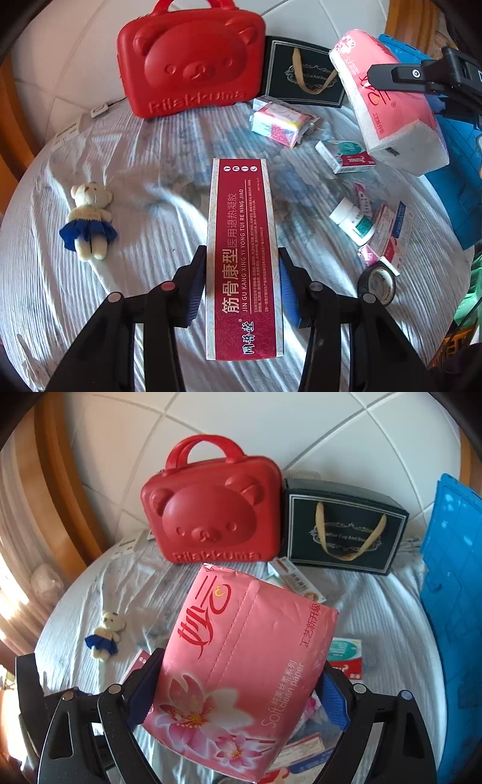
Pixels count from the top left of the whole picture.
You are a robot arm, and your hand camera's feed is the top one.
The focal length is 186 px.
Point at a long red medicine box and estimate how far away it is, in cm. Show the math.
Location: (243, 256)
Edge pixels: (207, 260), (277, 258)
Span in the image = √((277 - 207)² + (260 - 258)²) = 70 px
Physical span ≈ 4.2 cm
Depth = focal length · physical span / span in the image = 186 · 4.2 / 70 = 11.2 cm
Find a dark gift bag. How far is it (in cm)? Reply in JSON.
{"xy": [304, 72], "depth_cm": 34.9}
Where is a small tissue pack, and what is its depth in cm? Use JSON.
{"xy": [279, 124], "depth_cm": 28.0}
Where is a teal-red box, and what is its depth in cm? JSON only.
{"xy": [346, 157], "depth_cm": 27.5}
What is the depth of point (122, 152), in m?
0.278
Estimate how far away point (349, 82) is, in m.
0.094
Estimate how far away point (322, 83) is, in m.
0.379
